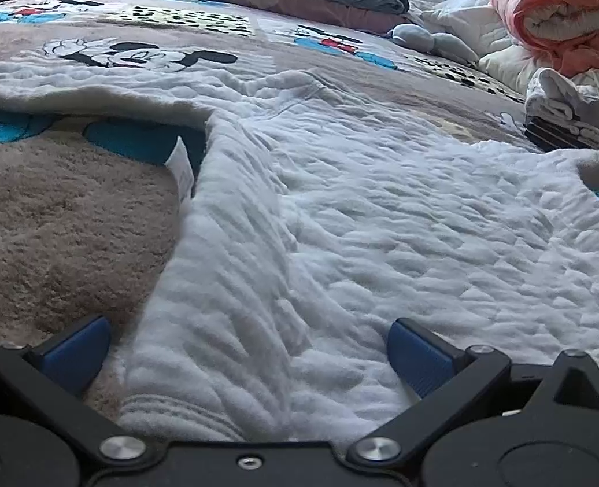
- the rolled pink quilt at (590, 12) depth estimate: 738 mm
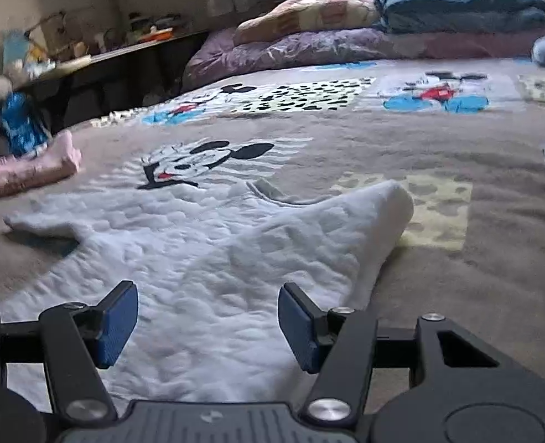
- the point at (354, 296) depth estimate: 220 mm
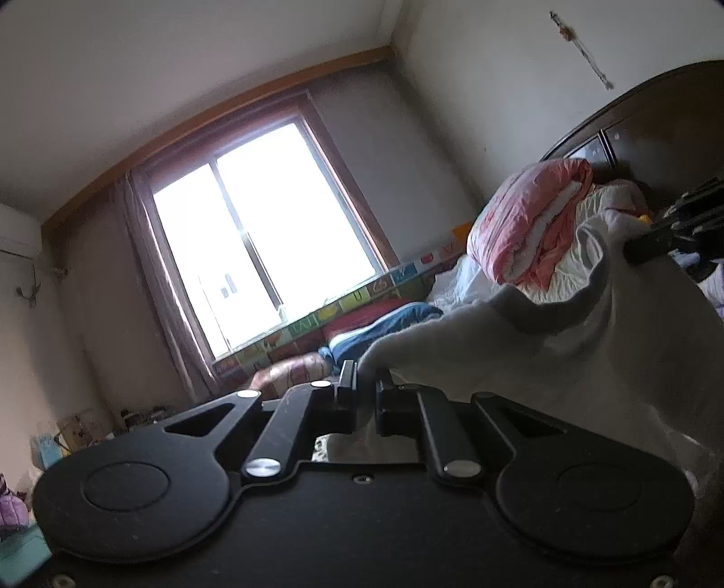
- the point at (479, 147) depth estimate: 1805 mm
